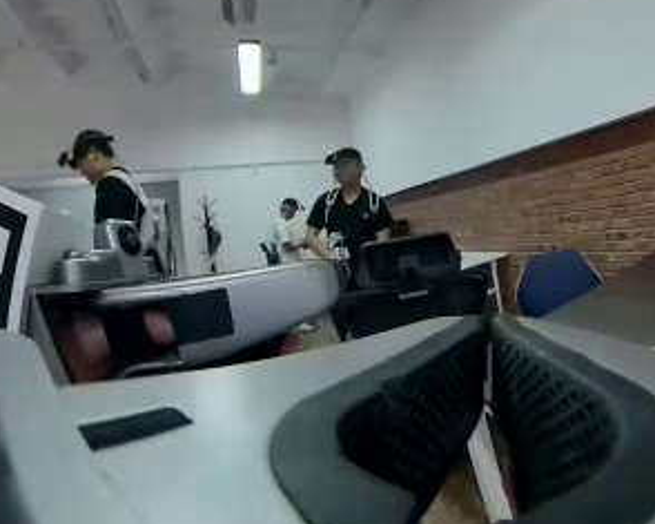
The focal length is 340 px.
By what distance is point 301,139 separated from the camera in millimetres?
6205

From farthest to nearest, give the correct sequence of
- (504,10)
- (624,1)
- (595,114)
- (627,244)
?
(504,10) → (627,244) → (595,114) → (624,1)

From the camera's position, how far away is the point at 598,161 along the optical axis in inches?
62.31

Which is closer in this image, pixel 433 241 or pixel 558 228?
pixel 433 241

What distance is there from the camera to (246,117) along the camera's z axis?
19.959 feet

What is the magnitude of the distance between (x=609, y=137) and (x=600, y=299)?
3.760 ft

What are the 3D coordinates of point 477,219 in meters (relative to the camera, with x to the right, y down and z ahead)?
(1.469, -0.374, 3.153)

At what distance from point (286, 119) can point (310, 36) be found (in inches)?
84.08

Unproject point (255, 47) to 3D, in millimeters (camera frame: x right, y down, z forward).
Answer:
(-1071, -2453, 3779)

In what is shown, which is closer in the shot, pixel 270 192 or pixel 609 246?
pixel 609 246

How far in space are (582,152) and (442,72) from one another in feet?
5.99

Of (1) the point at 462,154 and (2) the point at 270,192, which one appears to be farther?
(2) the point at 270,192

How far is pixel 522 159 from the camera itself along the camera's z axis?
2.30 m

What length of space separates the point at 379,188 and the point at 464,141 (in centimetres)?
253.4

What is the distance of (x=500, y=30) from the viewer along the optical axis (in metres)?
1.94

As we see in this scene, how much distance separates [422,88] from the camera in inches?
131.65

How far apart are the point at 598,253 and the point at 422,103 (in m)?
2.56

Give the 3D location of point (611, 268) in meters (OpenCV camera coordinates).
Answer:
(1.794, 0.176, 1.718)

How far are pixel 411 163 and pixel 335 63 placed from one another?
2.21m

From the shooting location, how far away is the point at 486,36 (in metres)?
2.12

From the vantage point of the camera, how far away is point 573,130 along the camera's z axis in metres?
1.57

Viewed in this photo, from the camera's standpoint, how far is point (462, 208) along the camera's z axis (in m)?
3.38

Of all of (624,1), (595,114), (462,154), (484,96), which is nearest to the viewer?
(624,1)
